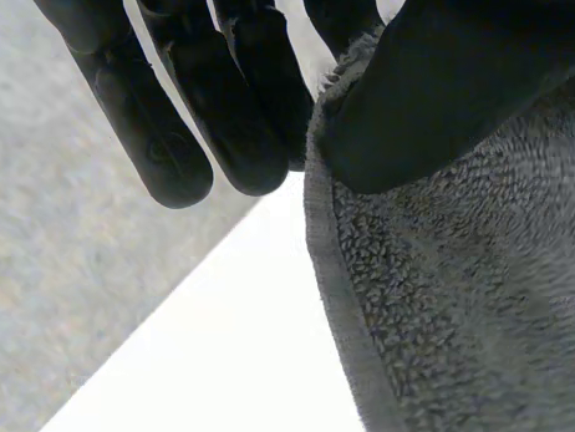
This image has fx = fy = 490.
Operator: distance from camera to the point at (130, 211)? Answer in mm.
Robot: 641 mm.
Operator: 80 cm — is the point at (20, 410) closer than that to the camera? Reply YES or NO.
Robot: YES.
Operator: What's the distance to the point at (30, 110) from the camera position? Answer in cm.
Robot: 58.8 cm.
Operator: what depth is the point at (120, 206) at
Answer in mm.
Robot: 636 mm.
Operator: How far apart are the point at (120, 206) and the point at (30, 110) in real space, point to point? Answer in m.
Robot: 0.153 m.
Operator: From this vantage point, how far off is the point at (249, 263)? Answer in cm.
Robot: 57.1 cm.
